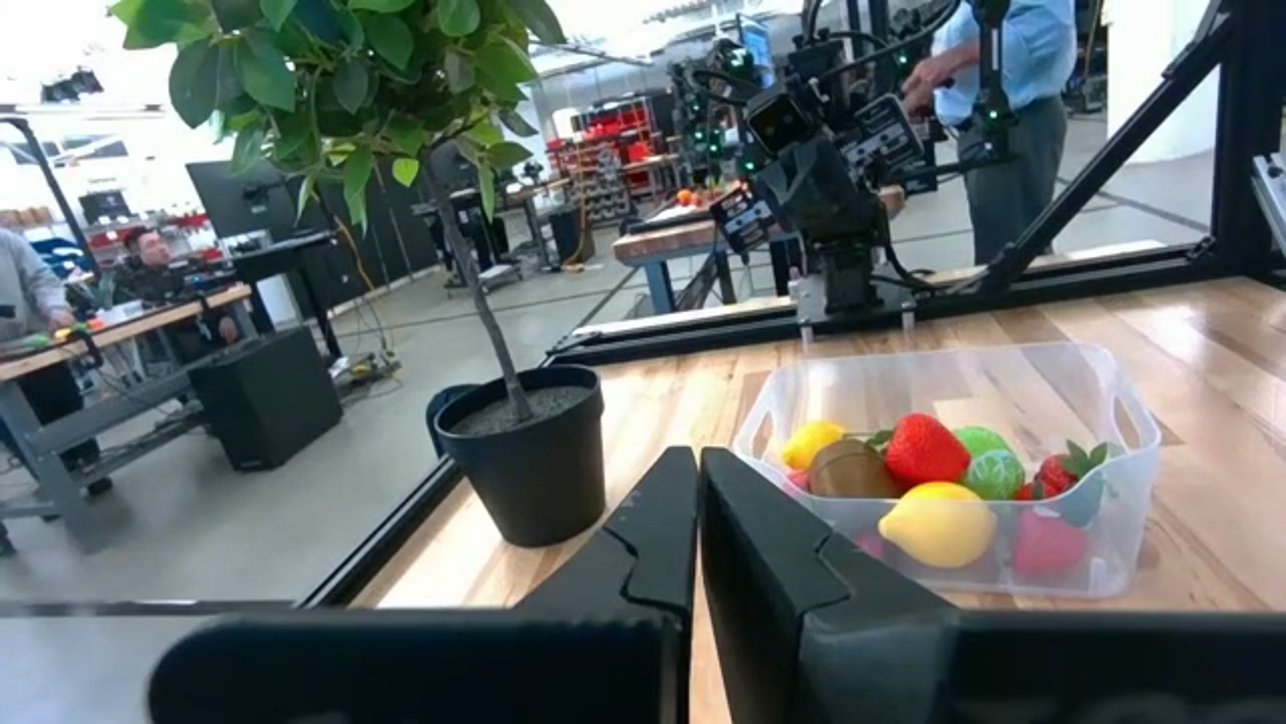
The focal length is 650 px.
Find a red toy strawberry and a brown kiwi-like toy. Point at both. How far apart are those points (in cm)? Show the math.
Red toy strawberry: at (1051, 544), depth ≈ 29.2 cm
Brown kiwi-like toy: at (846, 471), depth ≈ 36.3 cm
Difference across the image ≈ 7.5 cm
Depth difference = 36.3 − 29.2 = 7.1 cm
Distance = √(difference across the image² + depth difference²) = √(7.5² + 7.1²) = 10.3 cm
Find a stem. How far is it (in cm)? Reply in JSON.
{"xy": [467, 264], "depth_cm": 42.7}
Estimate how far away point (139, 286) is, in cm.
308.6
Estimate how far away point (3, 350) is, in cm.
247.9
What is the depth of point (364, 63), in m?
0.315
